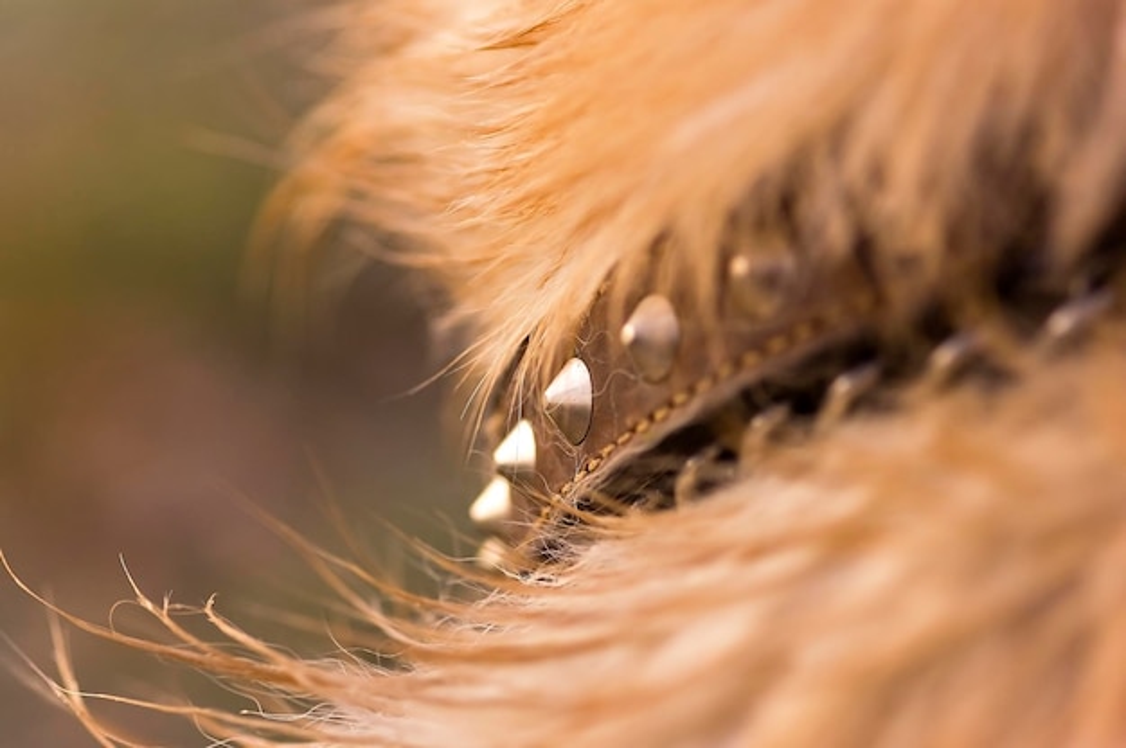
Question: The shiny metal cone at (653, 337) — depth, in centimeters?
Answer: Approx. 23.1 cm.

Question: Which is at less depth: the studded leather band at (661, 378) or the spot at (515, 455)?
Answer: The studded leather band at (661, 378).

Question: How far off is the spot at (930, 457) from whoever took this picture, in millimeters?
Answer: Approx. 202 mm.

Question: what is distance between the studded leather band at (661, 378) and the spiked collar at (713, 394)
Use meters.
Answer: Approx. 0.010 m.

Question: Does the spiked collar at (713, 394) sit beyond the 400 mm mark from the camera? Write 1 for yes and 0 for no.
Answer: 0

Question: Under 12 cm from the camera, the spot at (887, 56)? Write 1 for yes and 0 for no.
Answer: 0

